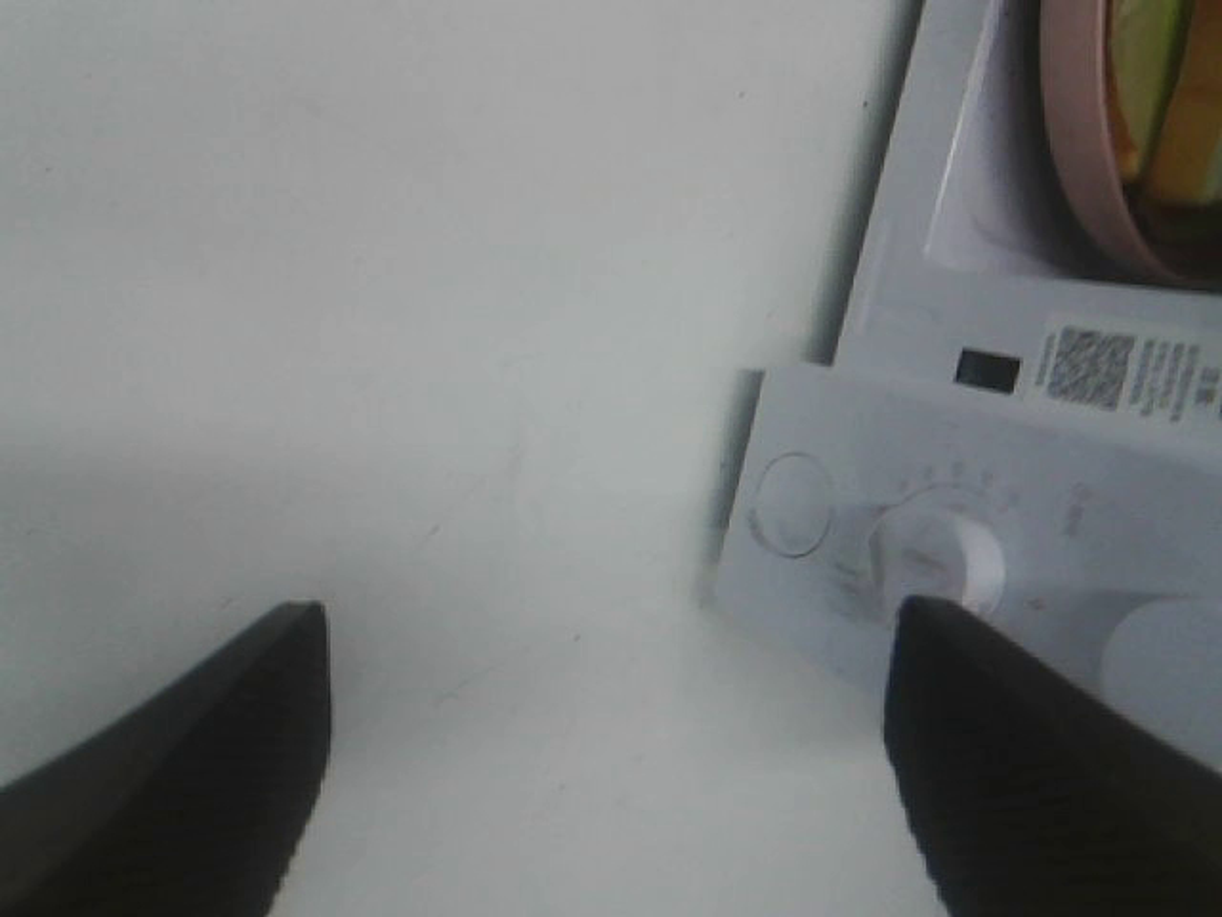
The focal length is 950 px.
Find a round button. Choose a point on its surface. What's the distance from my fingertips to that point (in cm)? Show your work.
Where the fingertips would meet: at (612, 670), depth: about 12.0 cm
Round button: at (791, 511), depth: about 33.9 cm
Ahead = object depth - fingertip depth = 33.9 - 12.0 = 21.9 cm
Right of the fingertips: about 6.4 cm
Down from the fingertips: about 0.0 cm
Straight-line distance = sqrt(ahead^2 + right^2 + down^2) = sqrt(21.9^2 + 6.4^2 + 0.0^2) = 22.8 cm
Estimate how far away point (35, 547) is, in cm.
24.6
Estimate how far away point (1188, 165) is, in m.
0.338
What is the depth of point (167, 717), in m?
0.088
